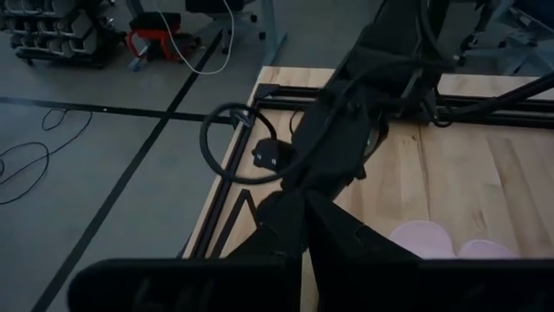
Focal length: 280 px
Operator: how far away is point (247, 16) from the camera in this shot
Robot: 2.95 m.
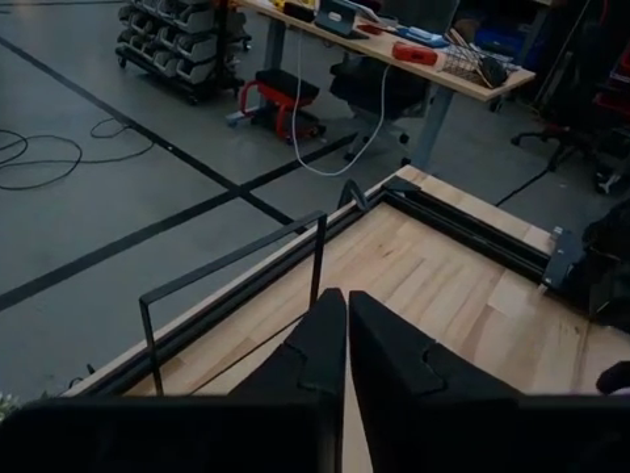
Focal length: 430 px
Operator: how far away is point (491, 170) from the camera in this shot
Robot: 3.17 m.
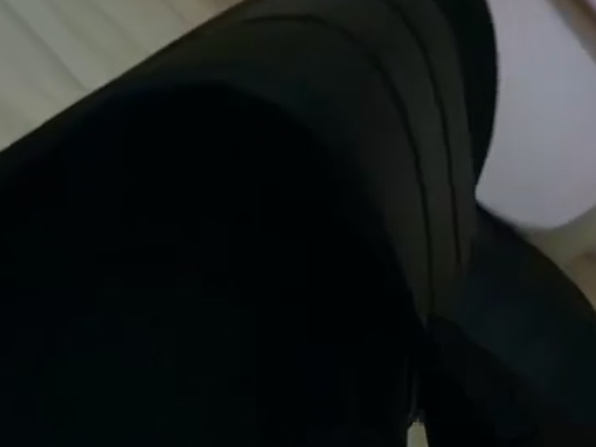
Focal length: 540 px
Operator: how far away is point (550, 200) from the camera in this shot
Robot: 0.22 m.
